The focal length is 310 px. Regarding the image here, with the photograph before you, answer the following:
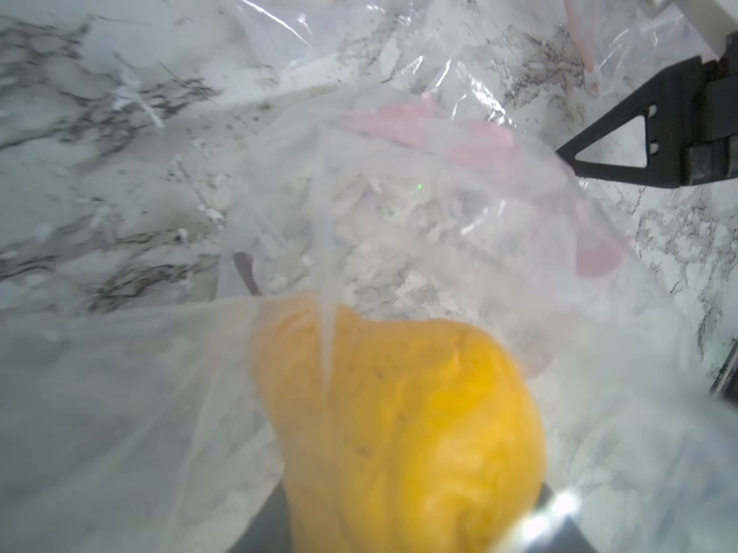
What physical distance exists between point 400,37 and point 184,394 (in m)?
0.240

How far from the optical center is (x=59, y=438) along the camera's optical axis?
13.2 cm

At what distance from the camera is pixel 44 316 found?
0.449 feet

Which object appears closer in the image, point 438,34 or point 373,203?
point 373,203

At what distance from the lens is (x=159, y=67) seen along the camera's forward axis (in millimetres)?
166

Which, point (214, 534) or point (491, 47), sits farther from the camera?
point (491, 47)

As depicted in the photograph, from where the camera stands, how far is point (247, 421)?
0.151m

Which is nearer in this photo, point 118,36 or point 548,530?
point 548,530

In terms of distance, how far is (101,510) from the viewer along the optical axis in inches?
5.18

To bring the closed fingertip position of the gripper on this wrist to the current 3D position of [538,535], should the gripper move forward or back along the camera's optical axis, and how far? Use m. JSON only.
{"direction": "back", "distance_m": 0.038}

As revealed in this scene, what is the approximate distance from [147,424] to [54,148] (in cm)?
11.7

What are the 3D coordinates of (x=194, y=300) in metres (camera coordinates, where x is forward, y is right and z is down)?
(0.153, -0.080, 0.010)

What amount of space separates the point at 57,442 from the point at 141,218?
0.292 feet

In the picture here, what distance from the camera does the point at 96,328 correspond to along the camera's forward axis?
5.55 inches

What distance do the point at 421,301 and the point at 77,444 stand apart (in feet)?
0.534

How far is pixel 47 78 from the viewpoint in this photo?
0.151m

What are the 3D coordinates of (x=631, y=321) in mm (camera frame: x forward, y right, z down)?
(248, 229, 37)

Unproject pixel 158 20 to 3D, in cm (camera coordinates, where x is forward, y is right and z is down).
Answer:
(16.9, -10.4, -12.0)

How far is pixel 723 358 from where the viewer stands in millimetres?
288

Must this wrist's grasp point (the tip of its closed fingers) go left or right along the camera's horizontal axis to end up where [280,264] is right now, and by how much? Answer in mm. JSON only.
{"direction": "left", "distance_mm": 54}

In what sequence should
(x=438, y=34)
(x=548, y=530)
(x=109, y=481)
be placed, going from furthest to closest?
(x=438, y=34) → (x=109, y=481) → (x=548, y=530)

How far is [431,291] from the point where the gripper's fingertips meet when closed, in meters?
0.109

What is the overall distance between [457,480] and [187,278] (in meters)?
0.143

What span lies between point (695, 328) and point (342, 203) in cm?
36.8

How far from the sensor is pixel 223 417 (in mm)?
148

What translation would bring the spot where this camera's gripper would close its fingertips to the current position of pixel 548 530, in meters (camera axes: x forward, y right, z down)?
(-0.038, 0.025, -0.006)

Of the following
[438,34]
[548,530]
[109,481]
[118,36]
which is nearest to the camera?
[548,530]
